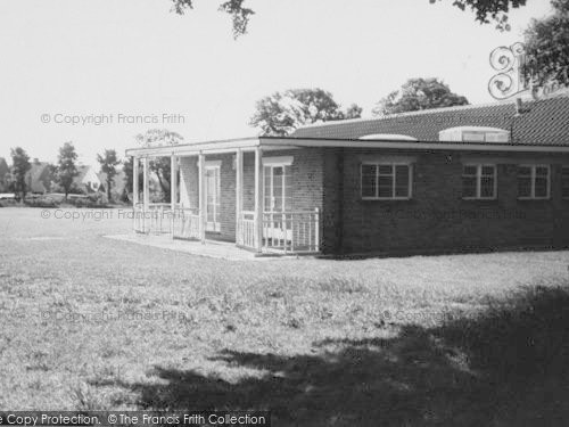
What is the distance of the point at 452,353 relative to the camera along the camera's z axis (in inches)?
297

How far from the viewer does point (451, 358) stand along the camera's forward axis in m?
7.38

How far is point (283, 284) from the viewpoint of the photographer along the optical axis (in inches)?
489

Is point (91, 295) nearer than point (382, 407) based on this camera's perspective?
No

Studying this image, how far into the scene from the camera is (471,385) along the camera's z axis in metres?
6.47

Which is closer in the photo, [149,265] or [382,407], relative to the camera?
[382,407]

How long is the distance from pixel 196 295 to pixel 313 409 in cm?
549

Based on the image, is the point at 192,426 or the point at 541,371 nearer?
the point at 192,426

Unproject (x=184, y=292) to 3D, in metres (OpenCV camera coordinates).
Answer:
(-1.54, 1.22, 11.54)

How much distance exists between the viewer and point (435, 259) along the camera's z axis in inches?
676

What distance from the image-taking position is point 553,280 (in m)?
12.9

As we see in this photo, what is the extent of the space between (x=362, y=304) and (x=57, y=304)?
4243 millimetres

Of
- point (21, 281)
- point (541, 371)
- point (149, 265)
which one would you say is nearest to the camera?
point (541, 371)

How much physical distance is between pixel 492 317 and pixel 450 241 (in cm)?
1174

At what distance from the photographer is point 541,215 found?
21928 mm

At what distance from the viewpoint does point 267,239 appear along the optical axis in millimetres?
19861

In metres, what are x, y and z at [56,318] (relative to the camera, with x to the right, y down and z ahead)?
(-2.86, 1.31, 9.36)

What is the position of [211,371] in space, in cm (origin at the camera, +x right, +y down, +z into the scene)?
(-69, 148, 695)

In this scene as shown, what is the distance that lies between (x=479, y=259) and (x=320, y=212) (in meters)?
4.02

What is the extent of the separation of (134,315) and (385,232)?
10.9 m

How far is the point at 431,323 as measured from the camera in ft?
29.7

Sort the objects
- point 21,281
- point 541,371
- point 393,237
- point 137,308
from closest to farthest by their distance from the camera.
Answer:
point 541,371 < point 137,308 < point 21,281 < point 393,237

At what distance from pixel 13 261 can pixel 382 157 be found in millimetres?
9302
